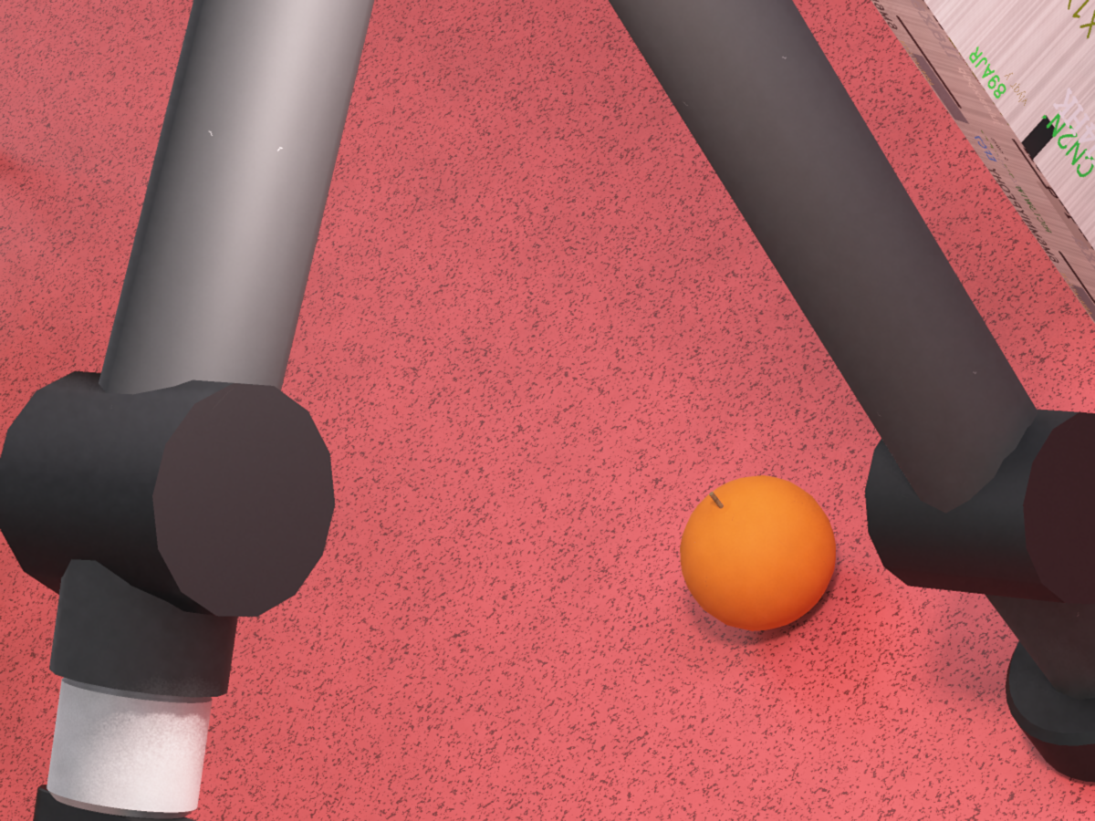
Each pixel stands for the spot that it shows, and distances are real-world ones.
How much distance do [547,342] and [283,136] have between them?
2.951 feet

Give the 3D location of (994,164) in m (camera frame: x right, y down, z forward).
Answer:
(0.214, -0.118, 2.215)

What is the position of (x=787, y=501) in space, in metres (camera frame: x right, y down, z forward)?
(0.117, 0.044, 2.256)

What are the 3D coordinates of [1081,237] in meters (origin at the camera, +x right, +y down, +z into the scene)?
(0.255, -0.083, 2.207)

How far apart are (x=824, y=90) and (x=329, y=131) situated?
280 mm

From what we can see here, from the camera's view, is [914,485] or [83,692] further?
[914,485]

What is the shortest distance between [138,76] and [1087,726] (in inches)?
45.96

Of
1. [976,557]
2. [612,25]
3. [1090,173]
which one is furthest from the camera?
[612,25]

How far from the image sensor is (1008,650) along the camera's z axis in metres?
2.185

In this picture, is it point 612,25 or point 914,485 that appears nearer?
point 914,485

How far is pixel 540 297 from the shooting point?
2609 mm

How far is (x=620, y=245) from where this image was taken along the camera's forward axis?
8.533ft

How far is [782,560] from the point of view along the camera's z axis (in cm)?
224.4

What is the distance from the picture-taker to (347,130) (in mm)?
2854

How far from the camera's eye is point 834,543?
2273 mm

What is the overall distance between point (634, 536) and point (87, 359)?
21.61 inches

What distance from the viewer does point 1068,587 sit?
2002 mm

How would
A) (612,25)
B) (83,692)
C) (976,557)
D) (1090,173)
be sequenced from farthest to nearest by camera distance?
1. (612,25)
2. (1090,173)
3. (976,557)
4. (83,692)

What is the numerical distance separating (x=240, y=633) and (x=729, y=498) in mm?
391

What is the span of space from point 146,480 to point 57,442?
0.183ft

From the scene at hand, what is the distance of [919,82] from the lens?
254.9 cm

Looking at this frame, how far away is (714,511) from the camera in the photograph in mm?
2263

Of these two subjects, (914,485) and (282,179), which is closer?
(282,179)
